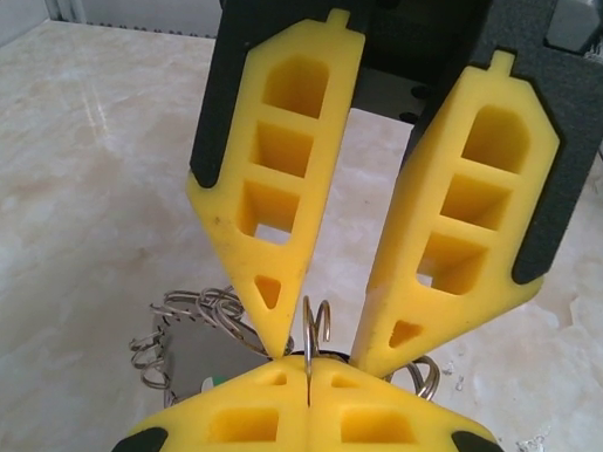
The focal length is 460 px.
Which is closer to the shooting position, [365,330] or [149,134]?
[365,330]

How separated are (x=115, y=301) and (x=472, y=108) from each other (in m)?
0.275

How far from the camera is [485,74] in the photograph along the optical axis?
0.079 meters

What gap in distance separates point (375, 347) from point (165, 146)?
1.251 feet

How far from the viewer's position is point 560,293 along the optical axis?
0.310 metres

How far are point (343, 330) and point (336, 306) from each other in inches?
0.75

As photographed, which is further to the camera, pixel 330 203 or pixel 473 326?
pixel 330 203

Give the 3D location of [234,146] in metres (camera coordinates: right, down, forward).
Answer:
(-0.012, -0.015, 0.085)

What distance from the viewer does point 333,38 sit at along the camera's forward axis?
8.2 centimetres

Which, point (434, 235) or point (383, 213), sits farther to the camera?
point (383, 213)

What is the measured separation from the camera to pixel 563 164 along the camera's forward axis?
0.080 m

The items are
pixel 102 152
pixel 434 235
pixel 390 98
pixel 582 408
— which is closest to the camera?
pixel 434 235

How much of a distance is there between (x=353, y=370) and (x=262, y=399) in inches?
0.73

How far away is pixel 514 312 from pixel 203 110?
0.903ft

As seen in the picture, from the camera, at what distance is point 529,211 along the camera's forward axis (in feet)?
0.267

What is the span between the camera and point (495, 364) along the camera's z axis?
27.1cm

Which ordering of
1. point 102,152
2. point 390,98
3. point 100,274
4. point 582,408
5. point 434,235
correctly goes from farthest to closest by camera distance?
point 102,152 → point 100,274 → point 582,408 → point 390,98 → point 434,235

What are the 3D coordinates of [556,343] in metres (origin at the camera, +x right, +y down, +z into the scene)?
(0.157, 0.072, 0.281)

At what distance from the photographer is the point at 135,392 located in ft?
0.836

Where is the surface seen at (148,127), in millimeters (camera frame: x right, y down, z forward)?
(-151, -97, 451)

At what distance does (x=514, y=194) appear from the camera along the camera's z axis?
81 millimetres

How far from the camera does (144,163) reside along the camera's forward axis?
0.408 metres

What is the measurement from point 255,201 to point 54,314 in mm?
252
